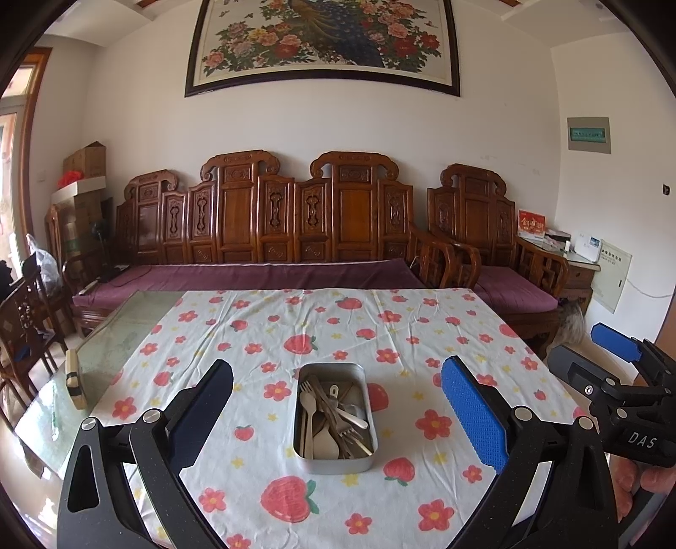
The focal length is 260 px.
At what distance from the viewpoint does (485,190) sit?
143.7cm

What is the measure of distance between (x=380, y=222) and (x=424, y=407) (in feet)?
3.927

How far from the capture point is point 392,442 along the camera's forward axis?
0.372 metres

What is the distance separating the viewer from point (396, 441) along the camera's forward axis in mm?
373

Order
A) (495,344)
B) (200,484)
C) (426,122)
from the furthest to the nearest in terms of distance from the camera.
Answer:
1. (426,122)
2. (495,344)
3. (200,484)

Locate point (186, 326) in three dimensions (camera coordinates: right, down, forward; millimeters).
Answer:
(-438, 113, 656)

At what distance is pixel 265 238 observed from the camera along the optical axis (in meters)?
1.461

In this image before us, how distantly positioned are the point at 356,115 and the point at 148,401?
1.640 meters

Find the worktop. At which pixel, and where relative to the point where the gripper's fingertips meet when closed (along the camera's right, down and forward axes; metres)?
[422,338], offset (0.222, 0.098, 0.515)

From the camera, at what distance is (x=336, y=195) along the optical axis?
1.435 m

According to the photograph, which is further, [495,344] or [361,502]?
[495,344]

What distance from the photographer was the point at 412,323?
0.712m

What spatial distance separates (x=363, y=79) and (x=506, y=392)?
66.05 inches

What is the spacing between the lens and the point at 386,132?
1.352 meters

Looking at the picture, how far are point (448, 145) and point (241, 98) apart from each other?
4.393ft

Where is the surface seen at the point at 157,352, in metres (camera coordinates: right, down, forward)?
(-0.464, 0.167, 0.538)

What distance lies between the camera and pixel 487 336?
64.4cm

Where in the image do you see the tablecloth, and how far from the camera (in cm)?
(380, 338), 64.5 cm

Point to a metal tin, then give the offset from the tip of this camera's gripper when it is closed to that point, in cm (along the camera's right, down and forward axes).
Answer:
(333, 463), offset (-0.5, 20.4, 16.5)

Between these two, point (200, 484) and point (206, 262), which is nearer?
point (200, 484)
